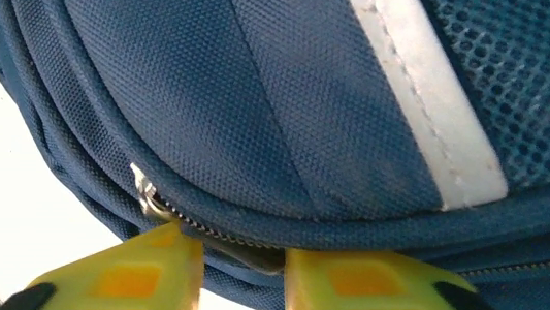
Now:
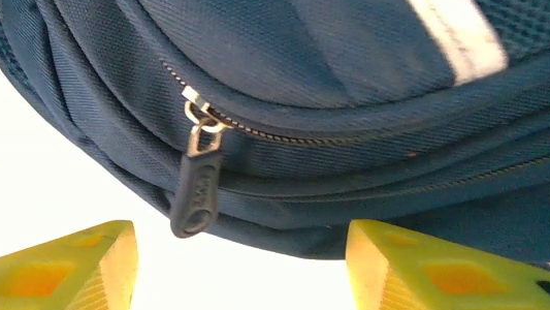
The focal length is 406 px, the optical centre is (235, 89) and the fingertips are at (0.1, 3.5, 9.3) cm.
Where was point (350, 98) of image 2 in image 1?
[314, 209]
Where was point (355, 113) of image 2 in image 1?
[317, 230]
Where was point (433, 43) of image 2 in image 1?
[420, 159]
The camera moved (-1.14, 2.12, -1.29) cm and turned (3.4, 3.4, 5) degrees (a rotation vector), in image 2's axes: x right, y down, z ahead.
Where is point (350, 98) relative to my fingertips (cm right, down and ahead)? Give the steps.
Same point in image 1: (314, 209)
Lens distortion: small
Without the rotation = (314, 209) rotated by (-3.4, -3.4, -5) degrees = (302, 228)
Shift in y = 228 − 98 = 130 px
Pixels from centre = 228 − 89 = 139 px
Depth = (focal length × move down − pixels from centre × move ahead) / shift = (406 × 2.12 − 139 × (-1.29)) / 130 = (860.72 − (-179.31)) / 130 = 1040.03 / 130 = 8.0 cm
Right of the camera = (x − centre x) × depth / focal length = (350 − 235) × 8.0 / 406 = 2.3 cm
Down from the camera = (y − centre y) × depth / focal length = (98 − 89) × 8.0 / 406 = 0.2 cm
Offset = (right, down, depth) − fingertips = (2.3, 0.2, 8.0) − (0.1, 3.5, 9.3) = (2.2, -3.3, -1.3) cm
Would closing now pinch that exact spot? no
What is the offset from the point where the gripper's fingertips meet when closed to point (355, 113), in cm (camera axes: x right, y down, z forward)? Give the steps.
Same point in image 1: (317, 230)
Lens distortion: small
Without the rotation = (317, 230) rotated by (-3.4, -3.4, -5) degrees = (307, 249)
Shift in y = 249 − 113 = 136 px
Pixels from centre = 249 − 89 = 160 px
Depth = (focal length × move down − pixels from centre × move ahead) / shift = (406 × 2.12 − 160 × (-1.29)) / 136 = (860.72 − (-206.4)) / 136 = 1067.12 / 136 = 7.8 cm
Right of the camera = (x − centre x) × depth / focal length = (355 − 235) × 7.8 / 406 = 2.3 cm
Down from the camera = (y − centre y) × depth / focal length = (113 − 89) × 7.8 / 406 = 0.5 cm
Offset = (right, down, depth) − fingertips = (2.3, 0.5, 7.8) − (0.1, 3.5, 9.3) = (2.2, -3.0, -1.5) cm
Would closing now pinch that exact spot? no
